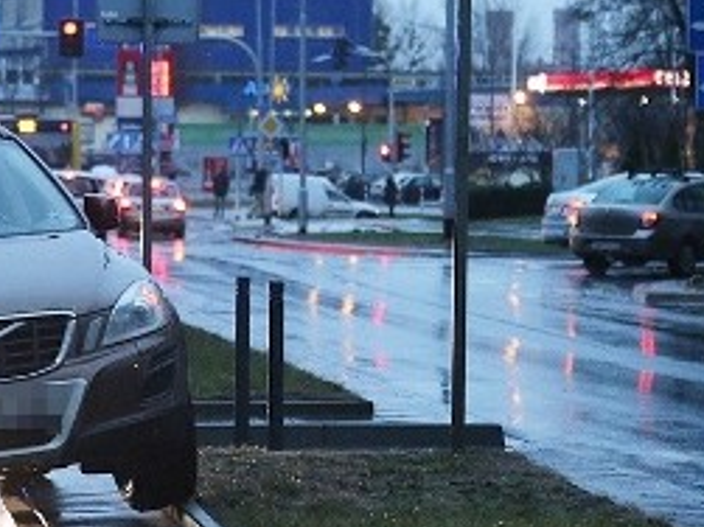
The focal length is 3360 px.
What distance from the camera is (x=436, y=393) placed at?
2397 cm

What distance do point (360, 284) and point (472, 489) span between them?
30.6m

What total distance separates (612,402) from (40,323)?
35.6 feet

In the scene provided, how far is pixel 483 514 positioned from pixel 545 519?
0.34 m

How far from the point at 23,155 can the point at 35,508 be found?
170 cm

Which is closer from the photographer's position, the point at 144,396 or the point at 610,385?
the point at 144,396

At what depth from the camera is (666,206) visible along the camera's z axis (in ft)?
173

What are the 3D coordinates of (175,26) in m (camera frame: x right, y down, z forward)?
(-1.18, -1.59, 22.49)

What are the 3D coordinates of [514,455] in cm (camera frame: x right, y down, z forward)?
(86, 101, 1780)

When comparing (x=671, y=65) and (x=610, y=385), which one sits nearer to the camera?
(x=610, y=385)

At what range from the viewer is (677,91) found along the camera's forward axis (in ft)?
226

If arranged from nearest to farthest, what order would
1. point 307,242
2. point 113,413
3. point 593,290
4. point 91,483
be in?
point 113,413 < point 91,483 < point 593,290 < point 307,242

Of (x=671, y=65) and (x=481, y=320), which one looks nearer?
(x=481, y=320)

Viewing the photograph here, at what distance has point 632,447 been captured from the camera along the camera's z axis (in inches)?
792

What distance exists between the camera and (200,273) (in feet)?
162

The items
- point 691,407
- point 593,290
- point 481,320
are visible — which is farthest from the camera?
point 593,290

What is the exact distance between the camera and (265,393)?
21205mm

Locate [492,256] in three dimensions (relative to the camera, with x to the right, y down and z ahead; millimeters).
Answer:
(2646, -134, 63826)

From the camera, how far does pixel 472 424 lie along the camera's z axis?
18.8 metres

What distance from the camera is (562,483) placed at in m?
16.2

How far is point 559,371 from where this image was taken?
2748 cm

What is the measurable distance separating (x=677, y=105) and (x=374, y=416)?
58.5 m

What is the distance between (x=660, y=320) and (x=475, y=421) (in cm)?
1763
